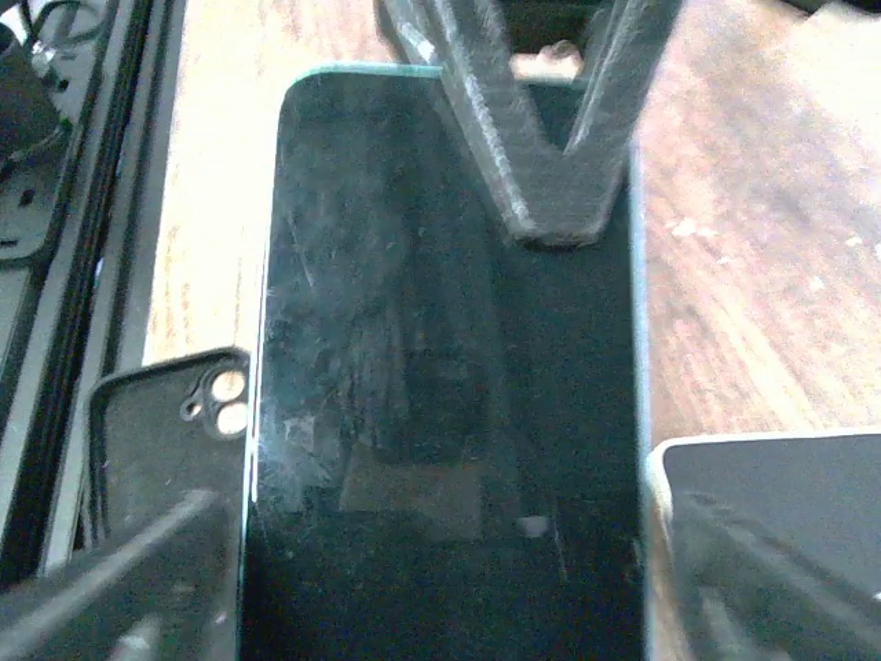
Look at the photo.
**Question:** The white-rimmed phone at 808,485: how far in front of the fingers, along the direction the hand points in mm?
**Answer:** 124 millimetres

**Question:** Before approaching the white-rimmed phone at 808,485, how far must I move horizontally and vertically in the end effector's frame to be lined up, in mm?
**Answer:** right: 169 millimetres, down: 98 millimetres

